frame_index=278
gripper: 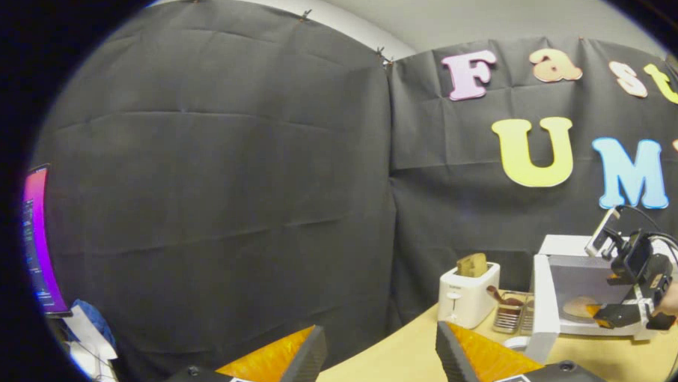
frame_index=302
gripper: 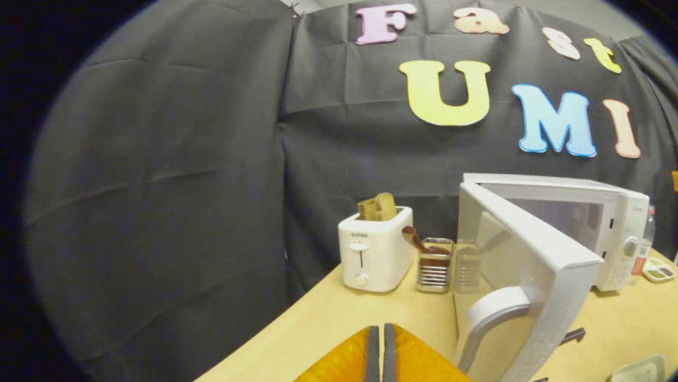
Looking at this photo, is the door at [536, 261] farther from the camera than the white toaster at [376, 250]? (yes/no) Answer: no
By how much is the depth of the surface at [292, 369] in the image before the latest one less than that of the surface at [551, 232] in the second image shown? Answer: 0.031 m
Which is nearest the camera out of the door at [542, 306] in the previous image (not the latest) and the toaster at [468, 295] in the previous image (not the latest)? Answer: the door
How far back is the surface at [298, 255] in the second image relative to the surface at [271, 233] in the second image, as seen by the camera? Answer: ~0.148 m
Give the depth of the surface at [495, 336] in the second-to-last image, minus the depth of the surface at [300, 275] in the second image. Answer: -0.582 m
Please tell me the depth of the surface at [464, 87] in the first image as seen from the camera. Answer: ~0.987 m
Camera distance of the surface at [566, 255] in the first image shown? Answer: ~0.321 m
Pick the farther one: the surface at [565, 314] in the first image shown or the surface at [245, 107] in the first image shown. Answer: the surface at [245, 107] in the first image shown
